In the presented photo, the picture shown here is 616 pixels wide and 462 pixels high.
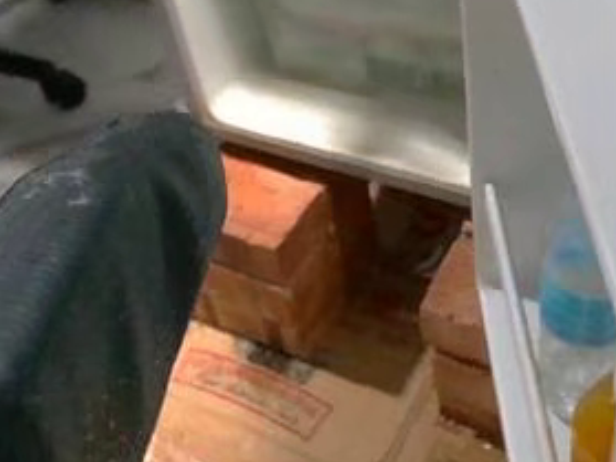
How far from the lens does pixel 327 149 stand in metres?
0.883

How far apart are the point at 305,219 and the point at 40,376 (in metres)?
0.842

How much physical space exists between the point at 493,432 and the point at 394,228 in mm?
280

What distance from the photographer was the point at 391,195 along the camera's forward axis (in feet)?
3.492

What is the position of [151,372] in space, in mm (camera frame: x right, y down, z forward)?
(-14, 13, 87)

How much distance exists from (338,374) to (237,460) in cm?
13.2

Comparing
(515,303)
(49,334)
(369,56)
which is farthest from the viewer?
(369,56)

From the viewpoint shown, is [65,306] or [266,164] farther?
[266,164]

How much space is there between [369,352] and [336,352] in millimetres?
36

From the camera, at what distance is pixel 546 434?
0.486 meters

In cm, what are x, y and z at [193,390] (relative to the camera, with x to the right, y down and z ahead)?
(-11.7, 16.6, 101.5)

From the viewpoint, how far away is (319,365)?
1002 mm

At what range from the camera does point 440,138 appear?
859 mm

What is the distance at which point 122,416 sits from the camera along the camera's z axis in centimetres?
8.1

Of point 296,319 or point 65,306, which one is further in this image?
point 296,319

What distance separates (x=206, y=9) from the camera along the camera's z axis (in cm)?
86.4

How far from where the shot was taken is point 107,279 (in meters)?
0.075
